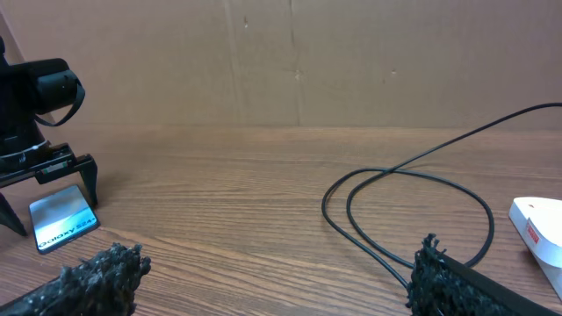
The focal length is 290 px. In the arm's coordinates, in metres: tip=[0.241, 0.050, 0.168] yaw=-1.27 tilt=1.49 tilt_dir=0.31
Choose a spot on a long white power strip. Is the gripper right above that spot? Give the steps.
Long white power strip: at (533, 223)
Spot straight below the gripper: below the picture
Offset right in the picture ≈ 0.227 m
Offset up in the picture ≈ 0.137 m
Picture right, in the arm's axes = (cos(yaw), sin(yaw)) = (cos(-1.27), sin(-1.27)) = (0.296, -0.955)
Picture up, in the arm's axes = (-sin(yaw), cos(yaw)) = (0.955, 0.296)
Move = offset right · picture right + offset up · picture up = 0.227 · (0.296, -0.955) + 0.137 · (0.955, 0.296) = (0.198, -0.176) m
Goal = tip + move = (0.241, 0.050) + (0.198, -0.176) = (0.439, -0.126) m
Length of the move = √(0.198² + (-0.176)²) = 0.265 m
Lined up (within 0.02 m)? 0.265 ≥ 0.02, so no
